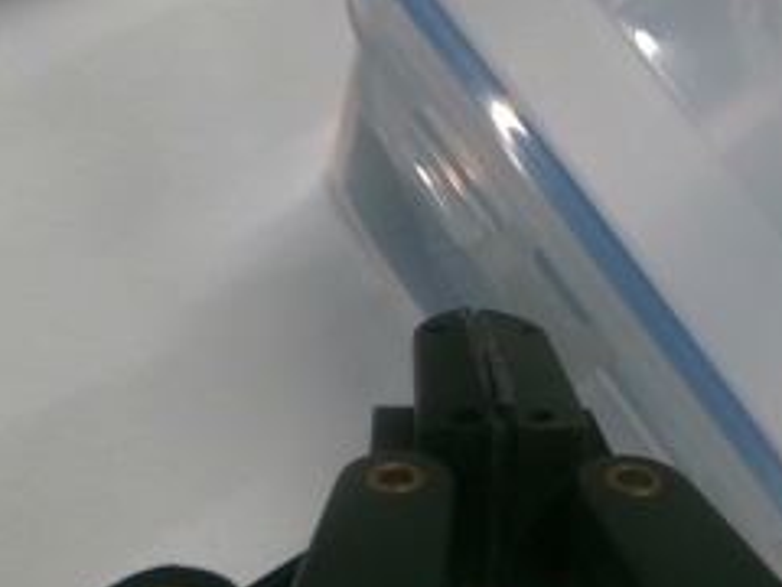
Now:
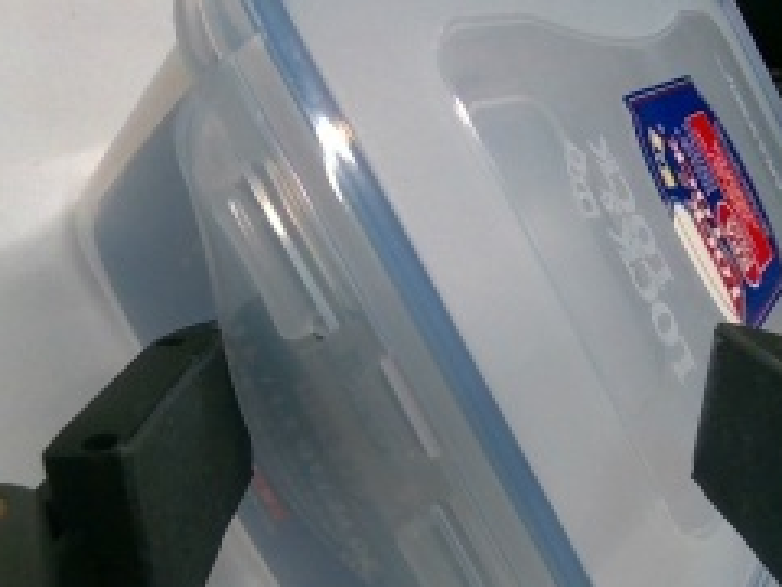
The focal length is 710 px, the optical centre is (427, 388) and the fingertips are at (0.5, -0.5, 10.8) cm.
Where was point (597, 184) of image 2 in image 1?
[777, 25]
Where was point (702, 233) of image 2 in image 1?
out of view
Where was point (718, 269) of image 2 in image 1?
out of view
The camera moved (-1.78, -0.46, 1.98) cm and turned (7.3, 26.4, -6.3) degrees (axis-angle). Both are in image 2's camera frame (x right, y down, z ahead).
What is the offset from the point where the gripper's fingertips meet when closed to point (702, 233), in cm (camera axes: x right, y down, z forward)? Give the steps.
Match in image 1: out of view, so can't triangulate
Depth by eye ≈ 12.9 cm
Right of the camera = (x - centre x) × depth / focal length = (702 - 427) × 12.9 / 710 = 5.0 cm
Down from the camera = (y - centre y) × depth / focal length = (233 - 388) × 12.9 / 710 = -2.8 cm
From the fingertips = (right, down, depth) - fingertips = (5.0, -2.8, 12.9) - (0.5, -0.5, 10.8) = (4.5, -2.3, 2.1) cm
If I closed now, would that point be between the fingertips? no
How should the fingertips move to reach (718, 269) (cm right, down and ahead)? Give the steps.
Match in image 1: out of view, so can't triangulate
Depth by eye ≈ 12.9 cm
Right of the camera = (x - centre x) × depth / focal length = (718 - 427) × 12.9 / 710 = 5.3 cm
Down from the camera = (y - centre y) × depth / focal length = (269 - 388) × 12.9 / 710 = -2.2 cm
From the fingertips = (right, down, depth) - fingertips = (5.3, -2.2, 12.9) - (0.5, -0.5, 10.8) = (4.8, -1.7, 2.1) cm
If I closed now, would that point be between the fingertips? no
